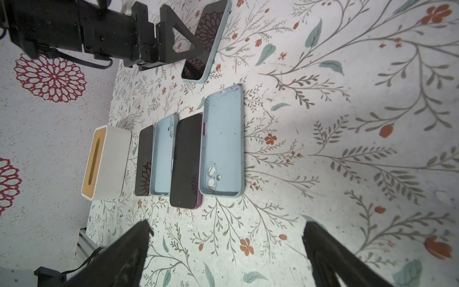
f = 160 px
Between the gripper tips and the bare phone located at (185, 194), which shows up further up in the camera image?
In the camera image, the bare phone located at (185, 194) appears further up.

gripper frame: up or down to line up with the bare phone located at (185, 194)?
To aim directly at the bare phone located at (185, 194), the end effector must shift, in its own frame, down.

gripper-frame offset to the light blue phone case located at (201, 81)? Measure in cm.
Move the gripper 5.1 cm to the left, 4.7 cm up and 24.7 cm forward.

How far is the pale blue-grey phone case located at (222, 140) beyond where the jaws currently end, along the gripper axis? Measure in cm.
Around 15.5 cm to go.

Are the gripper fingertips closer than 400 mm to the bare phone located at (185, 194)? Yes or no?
Yes.

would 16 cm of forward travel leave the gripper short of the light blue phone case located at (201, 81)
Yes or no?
Yes.

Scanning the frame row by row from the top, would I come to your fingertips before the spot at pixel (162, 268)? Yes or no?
Yes.

